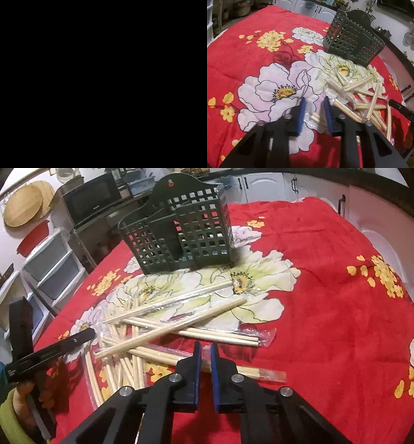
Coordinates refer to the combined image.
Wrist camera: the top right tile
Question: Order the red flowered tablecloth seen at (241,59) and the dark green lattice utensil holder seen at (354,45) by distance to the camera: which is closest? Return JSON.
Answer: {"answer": "red flowered tablecloth"}

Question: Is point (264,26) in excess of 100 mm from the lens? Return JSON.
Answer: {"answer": true}

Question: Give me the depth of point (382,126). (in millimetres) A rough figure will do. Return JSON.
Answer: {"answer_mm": 131}

